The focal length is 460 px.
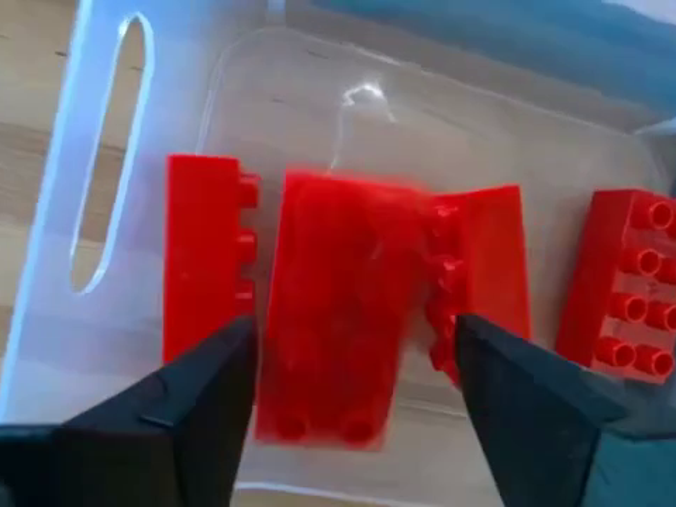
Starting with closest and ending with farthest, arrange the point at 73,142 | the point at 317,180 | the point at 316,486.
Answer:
the point at 317,180, the point at 73,142, the point at 316,486

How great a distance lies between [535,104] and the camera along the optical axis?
178 millimetres

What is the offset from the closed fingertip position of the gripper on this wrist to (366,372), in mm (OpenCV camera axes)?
(2, 13, 12)

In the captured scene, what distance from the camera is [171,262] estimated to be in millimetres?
119

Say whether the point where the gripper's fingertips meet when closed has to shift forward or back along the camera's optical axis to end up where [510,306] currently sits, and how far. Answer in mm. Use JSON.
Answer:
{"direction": "forward", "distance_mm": 27}

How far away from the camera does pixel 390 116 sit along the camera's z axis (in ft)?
0.55

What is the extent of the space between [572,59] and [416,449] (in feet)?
0.52

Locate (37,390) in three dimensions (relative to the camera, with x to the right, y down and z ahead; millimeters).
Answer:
(-102, 47, 148)

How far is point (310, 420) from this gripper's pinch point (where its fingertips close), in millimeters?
29

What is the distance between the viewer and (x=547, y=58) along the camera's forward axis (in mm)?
170

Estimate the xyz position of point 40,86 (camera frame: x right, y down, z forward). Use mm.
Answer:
(-97, -55, 143)

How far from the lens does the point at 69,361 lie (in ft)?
0.49

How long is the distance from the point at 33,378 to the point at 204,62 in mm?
122

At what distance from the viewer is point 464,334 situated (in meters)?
0.10

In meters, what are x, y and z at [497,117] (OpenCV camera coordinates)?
(0.060, -0.051, 0.175)

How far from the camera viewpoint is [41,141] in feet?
0.47

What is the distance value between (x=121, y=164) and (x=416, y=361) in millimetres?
127

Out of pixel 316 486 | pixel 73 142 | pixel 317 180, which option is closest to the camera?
pixel 317 180

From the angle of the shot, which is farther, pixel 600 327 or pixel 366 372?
pixel 600 327

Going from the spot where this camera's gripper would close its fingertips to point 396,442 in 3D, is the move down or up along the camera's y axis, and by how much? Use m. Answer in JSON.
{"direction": "down", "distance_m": 0.054}

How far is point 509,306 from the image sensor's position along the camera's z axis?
137mm

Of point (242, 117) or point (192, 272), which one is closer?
point (192, 272)

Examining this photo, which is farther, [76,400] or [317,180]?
[76,400]

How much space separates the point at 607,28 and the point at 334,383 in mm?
151

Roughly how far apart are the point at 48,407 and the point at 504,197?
16.4 centimetres

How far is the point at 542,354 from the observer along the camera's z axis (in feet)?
0.28

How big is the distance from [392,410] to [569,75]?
0.471ft
